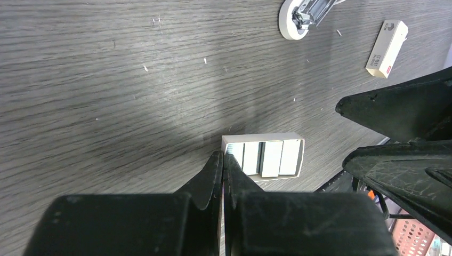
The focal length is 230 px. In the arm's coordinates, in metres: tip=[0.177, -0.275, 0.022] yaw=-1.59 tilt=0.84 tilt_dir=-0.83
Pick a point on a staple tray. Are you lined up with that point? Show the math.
Staple tray: at (266, 137)
Spot straight below the gripper: (212, 152)
Error right in the image ≈ 0.027 m
Error up in the image ≈ 0.012 m
Image right, in the arm's axes = (cos(yaw), sin(yaw)) = (cos(-1.59), sin(-1.59)) = (-0.019, -1.000)
Image up, in the arm's axes = (-sin(yaw), cos(yaw)) = (1.000, -0.019)
Move = error right × image right + error up × image up = 0.027 × (-0.019, -1.000) + 0.012 × (1.000, -0.019) = (0.011, -0.027) m
New position = tip + move = (0.177, -0.275) + (0.011, -0.027) = (0.188, -0.302) m
Distance to move = √(0.011² + (-0.027)²) = 0.029 m
Lined up (within 0.02 m)? 0.029 ≥ 0.02, so no
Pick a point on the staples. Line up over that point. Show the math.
Staples: at (272, 159)
Spot straight below the gripper: (212, 152)
Error right in the image ≈ 0.027 m
Error up in the image ≈ -0.001 m
Image right, in the arm's axes = (cos(yaw), sin(yaw)) = (cos(-1.59), sin(-1.59)) = (-0.019, -1.000)
Image up, in the arm's axes = (-sin(yaw), cos(yaw)) = (1.000, -0.019)
Move = error right × image right + error up × image up = 0.027 × (-0.019, -1.000) + (-0.001) × (1.000, -0.019) = (-0.002, -0.027) m
New position = tip + move = (0.177, -0.275) + (-0.002, -0.027) = (0.175, -0.302) m
Distance to move = √((-0.002)² + (-0.027)²) = 0.027 m
Lined up to begin with (within 0.02 m)? 0.027 ≥ 0.02, so no
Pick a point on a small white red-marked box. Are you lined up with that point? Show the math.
Small white red-marked box: at (387, 49)
Spot straight below the gripper: (212, 152)
Error right in the image ≈ 0.214 m
Error up in the image ≈ 0.067 m
Image right, in the arm's axes = (cos(yaw), sin(yaw)) = (cos(-1.59), sin(-1.59)) = (-0.019, -1.000)
Image up, in the arm's axes = (-sin(yaw), cos(yaw)) = (1.000, -0.019)
Move = error right × image right + error up × image up = 0.214 × (-0.019, -1.000) + 0.067 × (1.000, -0.019) = (0.063, -0.215) m
New position = tip + move = (0.177, -0.275) + (0.063, -0.215) = (0.240, -0.490) m
Distance to move = √(0.063² + (-0.215)²) = 0.224 m
Lined up (within 0.02 m)? 0.224 ≥ 0.02, so no
